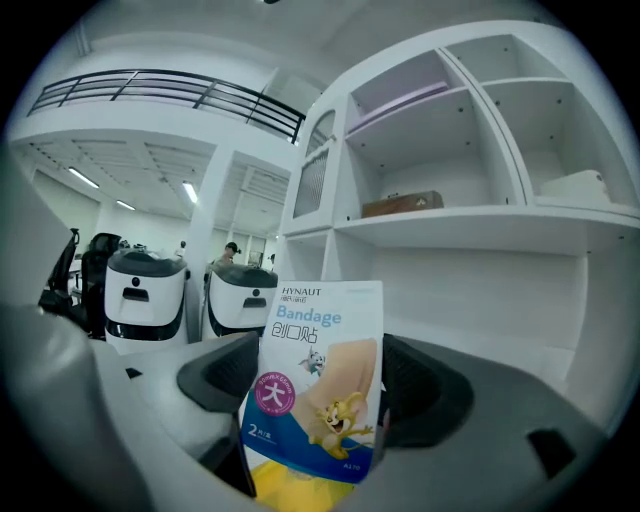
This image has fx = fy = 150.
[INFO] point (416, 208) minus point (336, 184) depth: -0.119 meters
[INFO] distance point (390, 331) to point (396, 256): 0.281 meters
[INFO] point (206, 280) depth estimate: 1.119 meters
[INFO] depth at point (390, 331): 0.494 meters
